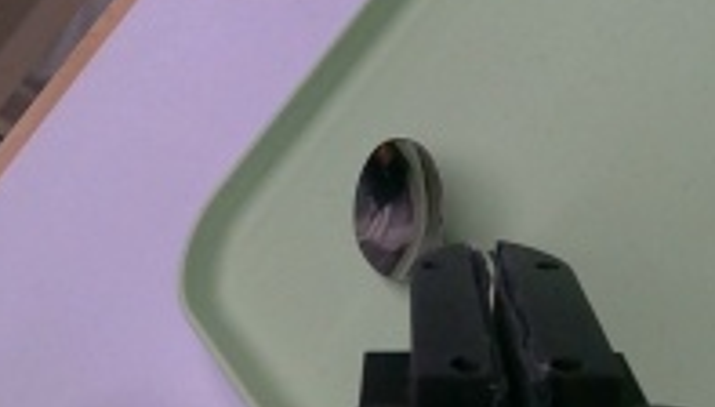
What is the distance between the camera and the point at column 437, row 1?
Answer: 260 millimetres.
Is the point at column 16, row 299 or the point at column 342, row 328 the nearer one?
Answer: I'd say the point at column 342, row 328.
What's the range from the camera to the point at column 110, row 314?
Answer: Looks like 292 millimetres.
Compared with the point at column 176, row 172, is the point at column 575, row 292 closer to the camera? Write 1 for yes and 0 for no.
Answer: 1
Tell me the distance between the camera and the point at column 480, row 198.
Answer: About 205 millimetres.
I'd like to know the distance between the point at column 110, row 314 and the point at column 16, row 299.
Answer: They're about 76 millimetres apart.
